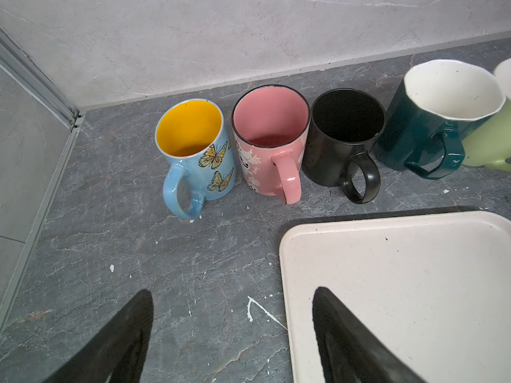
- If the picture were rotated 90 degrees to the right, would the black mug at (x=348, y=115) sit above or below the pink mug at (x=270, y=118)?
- below
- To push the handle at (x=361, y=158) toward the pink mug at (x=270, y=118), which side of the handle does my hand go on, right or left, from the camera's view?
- right
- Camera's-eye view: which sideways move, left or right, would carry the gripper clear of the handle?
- left
